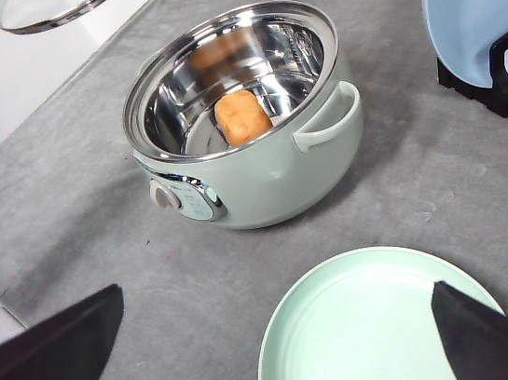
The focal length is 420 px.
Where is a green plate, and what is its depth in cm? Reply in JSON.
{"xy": [372, 337], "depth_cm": 35.8}
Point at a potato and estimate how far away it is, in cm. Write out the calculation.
Location: (242, 115)
Edges: (220, 128), (259, 105)
Size in the image = √((259 - 220)² + (128 - 105)²) = 45 px
Physical size ≈ 4.9 cm
Depth = focal length · physical size / size in the image = 420 · 4.9 / 45 = 45.7 cm
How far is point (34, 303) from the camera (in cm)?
52.5
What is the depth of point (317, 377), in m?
0.355
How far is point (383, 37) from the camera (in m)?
0.596
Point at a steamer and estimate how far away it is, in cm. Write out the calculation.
Location: (252, 172)
Edges: (136, 161), (349, 81)
Size in the image = √((349 - 136)² + (161 - 81)²) = 228 px
Physical size ≈ 22.0 cm
Depth = focal length · physical size / size in the image = 420 · 22.0 / 228 = 40.5 cm
